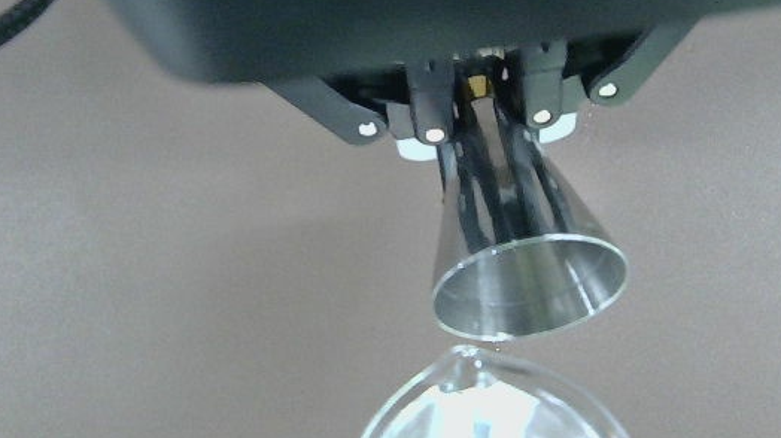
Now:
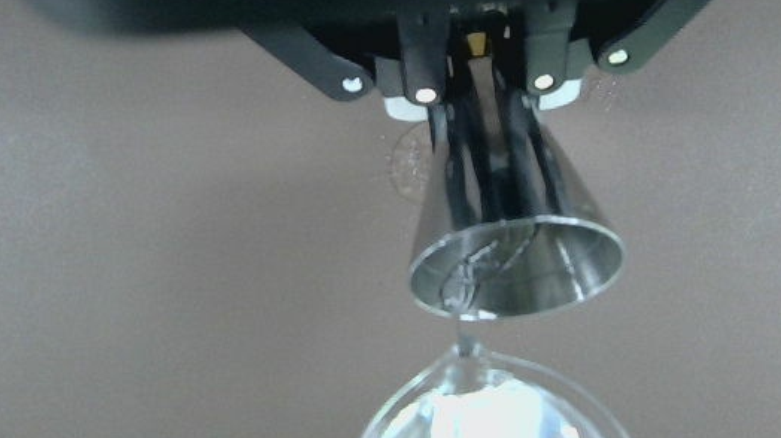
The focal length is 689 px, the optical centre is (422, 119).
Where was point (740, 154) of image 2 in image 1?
[720, 178]
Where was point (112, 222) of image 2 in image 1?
[104, 279]
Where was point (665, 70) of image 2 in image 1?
[641, 101]
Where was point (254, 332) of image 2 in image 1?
[249, 385]
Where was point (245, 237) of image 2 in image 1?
[237, 287]
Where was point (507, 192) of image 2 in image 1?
moved
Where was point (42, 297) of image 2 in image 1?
[34, 359]
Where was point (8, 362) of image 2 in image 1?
[0, 429]
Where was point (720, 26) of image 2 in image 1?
[690, 55]
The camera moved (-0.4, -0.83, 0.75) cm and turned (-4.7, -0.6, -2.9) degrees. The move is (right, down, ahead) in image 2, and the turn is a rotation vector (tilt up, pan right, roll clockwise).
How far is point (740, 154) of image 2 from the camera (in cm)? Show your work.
Match in image 1: (720, 178)
Lens distortion: small
Without the rotation = (720, 178) rotated by (4.7, 0.6, 2.9) degrees = (725, 137)
Disparity in y = 137 − 154 = -17 px
Pixels from centre = 137 − 119 = 18 px
Depth = (focal length × move down − pixels from centre × move ahead) / disparity = (689 × (-0.83) − 18 × 0.75) / (-17) = (-571.87 − 13.5) / (-17) = -585.37 / (-17) = 34.4 cm
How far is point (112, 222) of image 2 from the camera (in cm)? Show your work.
Match in image 1: (104, 279)
Lens distortion: small
Without the rotation = (104, 279) rotated by (4.7, 0.6, 2.9) degrees = (111, 204)
Disparity in y = 204 − 222 = -18 px
Pixels from centre = 204 − 119 = 85 px
Depth = (focal length × move down − pixels from centre × move ahead) / disparity = (689 × (-0.83) − 85 × 0.75) / (-18) = (-571.87 − 63.75) / (-18) = -635.62 / (-18) = 35.3 cm
